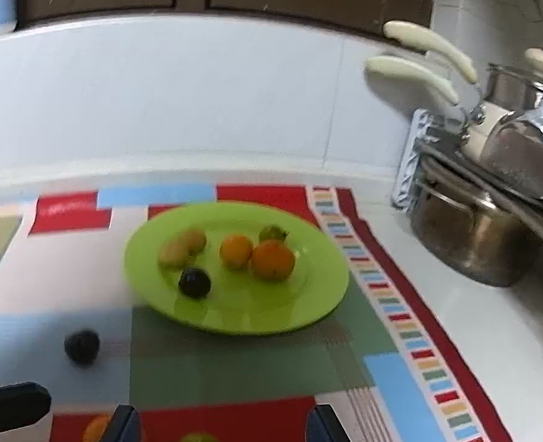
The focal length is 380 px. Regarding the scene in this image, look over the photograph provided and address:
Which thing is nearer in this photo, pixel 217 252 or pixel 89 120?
pixel 217 252

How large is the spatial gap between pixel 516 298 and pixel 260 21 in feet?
1.607

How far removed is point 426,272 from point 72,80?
0.497 m

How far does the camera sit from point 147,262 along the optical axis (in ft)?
1.131

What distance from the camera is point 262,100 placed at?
48.9 cm

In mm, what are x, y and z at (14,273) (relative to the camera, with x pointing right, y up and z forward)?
(-264, -42, 324)

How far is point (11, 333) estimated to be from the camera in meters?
0.254

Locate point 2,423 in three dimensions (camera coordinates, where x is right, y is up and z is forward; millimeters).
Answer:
(-79, -55, 77)

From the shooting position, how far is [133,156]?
480 millimetres

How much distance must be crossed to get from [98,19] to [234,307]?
1.259 feet

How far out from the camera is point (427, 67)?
0.516 m

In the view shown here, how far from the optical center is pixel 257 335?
0.983 ft

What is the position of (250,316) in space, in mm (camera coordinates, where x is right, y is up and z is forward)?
(-17, -79, 306)

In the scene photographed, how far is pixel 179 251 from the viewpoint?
0.348 metres

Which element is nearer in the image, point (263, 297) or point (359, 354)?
point (359, 354)

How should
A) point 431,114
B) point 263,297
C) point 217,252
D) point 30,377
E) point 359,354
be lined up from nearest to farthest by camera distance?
1. point 30,377
2. point 359,354
3. point 263,297
4. point 217,252
5. point 431,114

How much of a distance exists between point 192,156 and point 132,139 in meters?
0.084

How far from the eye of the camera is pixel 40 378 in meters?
0.222

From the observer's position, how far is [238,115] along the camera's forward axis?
49.2 cm

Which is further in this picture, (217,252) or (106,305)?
(217,252)

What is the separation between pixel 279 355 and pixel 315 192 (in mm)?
298

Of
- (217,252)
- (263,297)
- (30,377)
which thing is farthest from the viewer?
(217,252)

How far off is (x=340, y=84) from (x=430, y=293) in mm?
299
